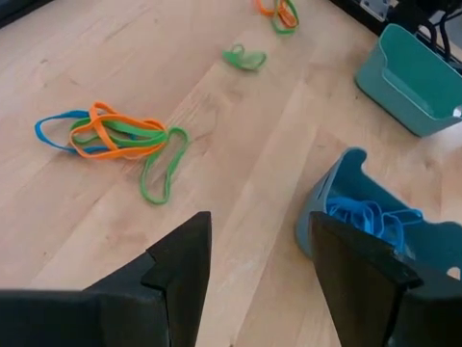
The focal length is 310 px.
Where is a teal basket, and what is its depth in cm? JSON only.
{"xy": [406, 78], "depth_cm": 47.3}
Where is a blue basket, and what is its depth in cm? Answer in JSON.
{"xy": [438, 242], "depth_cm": 30.3}
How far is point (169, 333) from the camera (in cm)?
6.1
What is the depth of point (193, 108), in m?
0.309
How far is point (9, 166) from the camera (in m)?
0.221
